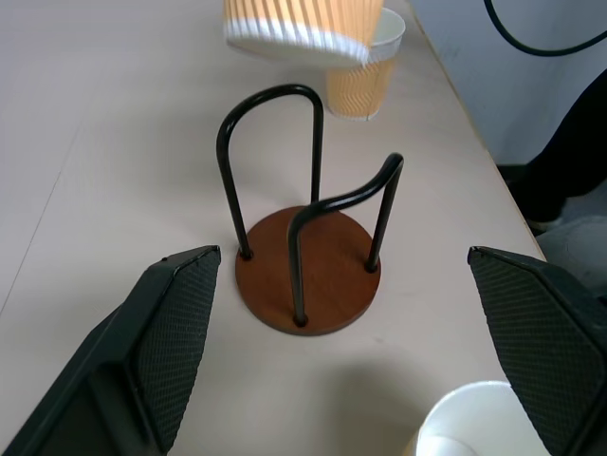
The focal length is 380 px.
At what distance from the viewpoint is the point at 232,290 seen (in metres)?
0.262

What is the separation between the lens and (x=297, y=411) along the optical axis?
0.710 ft

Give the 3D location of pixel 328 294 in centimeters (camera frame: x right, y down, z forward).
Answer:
(1.7, 4.4, 25.5)

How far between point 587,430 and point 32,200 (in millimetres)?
372

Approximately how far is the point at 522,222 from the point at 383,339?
16.0 centimetres

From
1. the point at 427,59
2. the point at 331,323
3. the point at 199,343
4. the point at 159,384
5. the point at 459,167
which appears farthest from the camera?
the point at 427,59

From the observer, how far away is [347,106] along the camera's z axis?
0.355 m

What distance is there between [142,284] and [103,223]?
0.256 m

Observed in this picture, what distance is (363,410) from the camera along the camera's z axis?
22.0cm

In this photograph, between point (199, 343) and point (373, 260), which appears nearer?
point (199, 343)

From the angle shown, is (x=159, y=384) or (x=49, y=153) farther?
(x=49, y=153)

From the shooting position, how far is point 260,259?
0.269m

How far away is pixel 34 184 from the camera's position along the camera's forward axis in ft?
1.041

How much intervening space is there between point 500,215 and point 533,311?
260mm

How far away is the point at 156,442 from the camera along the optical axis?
68 mm

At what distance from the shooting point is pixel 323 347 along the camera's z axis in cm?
24.1

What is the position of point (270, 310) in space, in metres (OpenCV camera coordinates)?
(-0.022, 0.053, 0.248)

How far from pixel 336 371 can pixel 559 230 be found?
41.6 cm

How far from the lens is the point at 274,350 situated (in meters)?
0.238

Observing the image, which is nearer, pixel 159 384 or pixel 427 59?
pixel 159 384

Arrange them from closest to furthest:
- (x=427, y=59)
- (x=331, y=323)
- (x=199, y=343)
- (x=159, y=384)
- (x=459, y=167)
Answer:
1. (x=159, y=384)
2. (x=199, y=343)
3. (x=331, y=323)
4. (x=459, y=167)
5. (x=427, y=59)

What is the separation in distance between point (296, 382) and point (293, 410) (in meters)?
0.016

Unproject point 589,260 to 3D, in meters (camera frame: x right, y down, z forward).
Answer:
(0.341, 0.037, 0.441)
